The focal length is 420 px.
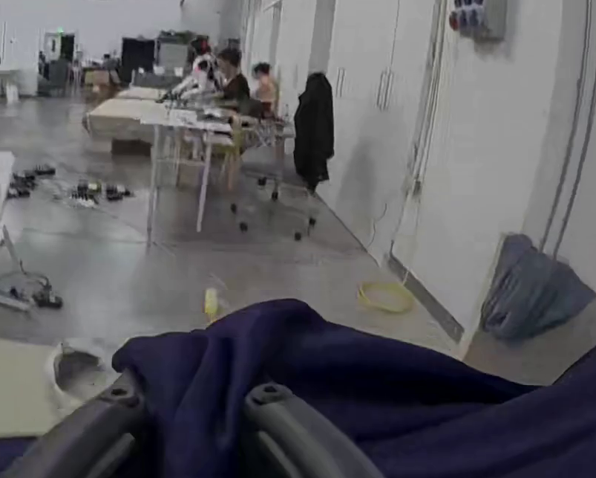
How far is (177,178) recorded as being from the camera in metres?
3.662

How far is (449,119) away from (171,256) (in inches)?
70.23

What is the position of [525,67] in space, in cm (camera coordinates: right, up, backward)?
(106.2, 71.5, -166.1)

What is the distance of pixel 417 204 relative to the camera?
2.538 m

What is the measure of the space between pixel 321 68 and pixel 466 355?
12.763 ft

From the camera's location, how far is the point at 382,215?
294.3 centimetres

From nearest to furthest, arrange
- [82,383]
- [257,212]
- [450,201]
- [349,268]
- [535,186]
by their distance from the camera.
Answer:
[82,383], [535,186], [450,201], [349,268], [257,212]

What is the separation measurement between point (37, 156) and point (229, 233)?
2.519m

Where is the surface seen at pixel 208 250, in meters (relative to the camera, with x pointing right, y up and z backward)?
(-0.552, -0.077, -2.600)

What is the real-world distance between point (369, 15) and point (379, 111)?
841mm

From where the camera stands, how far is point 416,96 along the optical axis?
8.342 feet

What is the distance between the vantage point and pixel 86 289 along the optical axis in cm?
190.3

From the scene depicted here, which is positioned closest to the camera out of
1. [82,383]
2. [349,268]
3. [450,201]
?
[82,383]

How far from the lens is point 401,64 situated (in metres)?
2.676

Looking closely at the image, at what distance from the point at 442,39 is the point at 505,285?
1.823 meters

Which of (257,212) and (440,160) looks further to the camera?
(257,212)

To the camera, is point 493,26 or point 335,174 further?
point 335,174

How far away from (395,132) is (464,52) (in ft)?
2.684

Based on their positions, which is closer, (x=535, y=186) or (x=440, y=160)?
(x=535, y=186)

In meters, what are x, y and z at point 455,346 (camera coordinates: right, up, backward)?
(0.821, -0.549, -2.076)

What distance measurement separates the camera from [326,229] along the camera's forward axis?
3.348m

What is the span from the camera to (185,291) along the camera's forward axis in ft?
6.944

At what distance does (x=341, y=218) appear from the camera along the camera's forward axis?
3.618 metres
